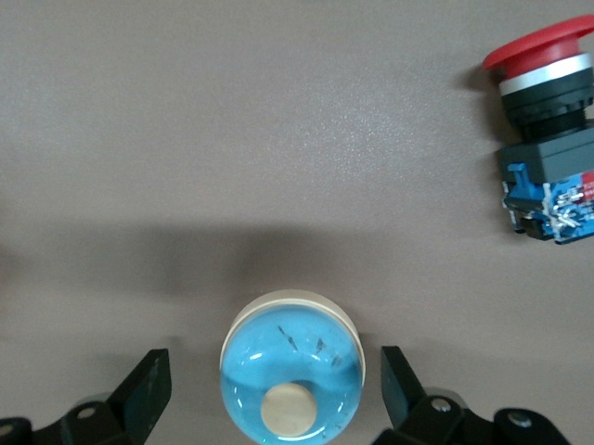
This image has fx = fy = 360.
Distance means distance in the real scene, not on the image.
Estimate the distance that separates pixel (97, 162) and pixel (421, 131).
about 14.4 cm
Estimate the distance that separates pixel (495, 276) and pixel (280, 108).
about 12.2 cm
Estimate the distance that separates pixel (553, 252) and pixel (472, 362).
about 6.2 cm
Estimate the distance from the camera to pixel (97, 162).
about 15.9 cm
What's the depth of pixel (472, 362) in this frame?
about 16.6 cm
What's the camera depth reading for pixel (495, 276)?
about 16.1 cm
